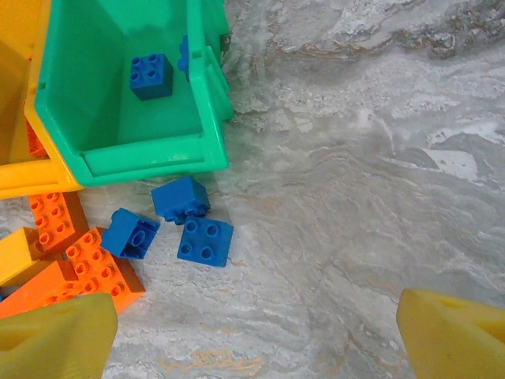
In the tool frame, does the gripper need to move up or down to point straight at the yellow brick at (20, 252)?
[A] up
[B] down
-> [B] down
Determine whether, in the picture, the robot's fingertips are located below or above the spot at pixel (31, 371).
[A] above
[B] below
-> [A] above
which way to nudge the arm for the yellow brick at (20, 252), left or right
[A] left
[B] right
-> [A] left
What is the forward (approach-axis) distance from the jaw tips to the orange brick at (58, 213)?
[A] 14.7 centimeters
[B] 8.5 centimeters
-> [A] 14.7 centimeters
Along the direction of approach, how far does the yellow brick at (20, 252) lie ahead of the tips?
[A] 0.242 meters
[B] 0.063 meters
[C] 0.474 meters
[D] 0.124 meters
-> [D] 0.124 meters
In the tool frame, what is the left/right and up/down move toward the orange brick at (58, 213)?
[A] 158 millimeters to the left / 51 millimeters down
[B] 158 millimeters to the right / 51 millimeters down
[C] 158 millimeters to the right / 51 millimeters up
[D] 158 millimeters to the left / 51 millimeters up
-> [A] 158 millimeters to the left / 51 millimeters down
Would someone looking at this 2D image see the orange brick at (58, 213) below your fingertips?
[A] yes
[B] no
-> [B] no
